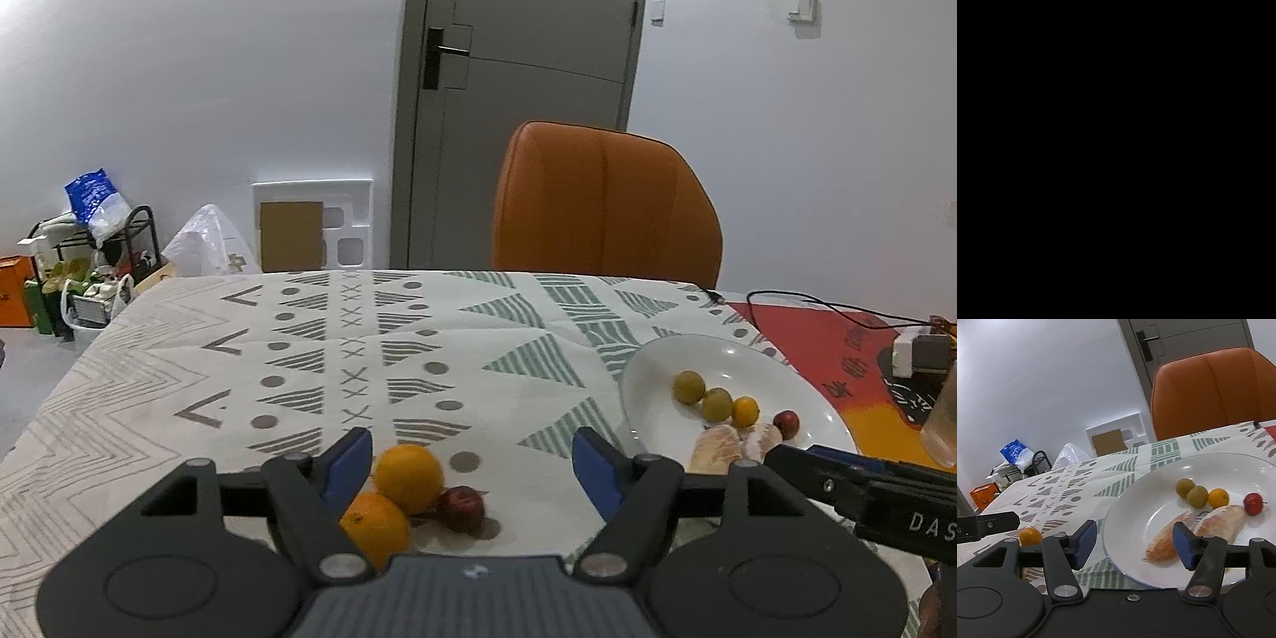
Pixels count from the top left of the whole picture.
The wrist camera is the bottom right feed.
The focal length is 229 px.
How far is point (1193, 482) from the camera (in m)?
0.28
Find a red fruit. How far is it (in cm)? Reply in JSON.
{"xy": [1253, 503], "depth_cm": 21.2}
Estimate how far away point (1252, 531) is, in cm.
20.1
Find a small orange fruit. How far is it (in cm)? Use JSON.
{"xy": [1218, 497], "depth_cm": 24.1}
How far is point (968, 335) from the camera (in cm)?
146.8
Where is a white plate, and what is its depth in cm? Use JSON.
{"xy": [1146, 513], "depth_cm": 28.0}
